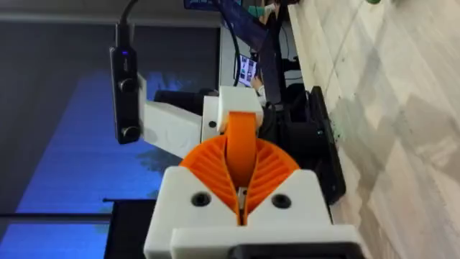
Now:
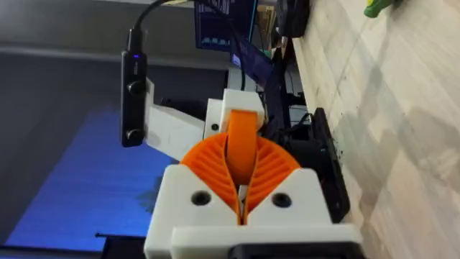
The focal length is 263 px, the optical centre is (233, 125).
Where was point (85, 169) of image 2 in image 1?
[83, 139]
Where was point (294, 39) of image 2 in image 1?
[289, 5]
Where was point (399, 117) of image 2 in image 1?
[397, 113]
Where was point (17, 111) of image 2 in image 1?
[4, 83]
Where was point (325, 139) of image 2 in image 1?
[322, 121]
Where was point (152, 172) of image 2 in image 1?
hidden
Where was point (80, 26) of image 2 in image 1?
out of view
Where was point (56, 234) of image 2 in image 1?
[65, 201]
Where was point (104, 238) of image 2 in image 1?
[112, 203]
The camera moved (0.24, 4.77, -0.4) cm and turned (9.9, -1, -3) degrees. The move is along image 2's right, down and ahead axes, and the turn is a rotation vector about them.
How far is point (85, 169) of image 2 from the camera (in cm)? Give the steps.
Same point in image 1: (83, 139)
Lens distortion: small
Corrected for the turn = (83, 139) rotated by (-9.9, 1, 3) degrees = (84, 177)
Shift in y = 177 - 169 = 8 px, too small to triangulate
Depth: about 158.1 cm
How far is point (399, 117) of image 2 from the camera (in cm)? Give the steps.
Same point in image 1: (397, 113)
Lens distortion: small
Corrected for the turn = (397, 113) rotated by (-9.9, 1, 3) degrees = (404, 168)
Shift in y = 168 - 117 = 51 px
Pixels from centre = 168 - 125 = 43 px
Depth = (focal length * move down - pixels from centre * move ahead) / shift = (263 * 4.77 - 43 * (-0.4)) / 51 = (1254.51 - (-17.2)) / 51 = 1271.71 / 51 = 24.9 cm
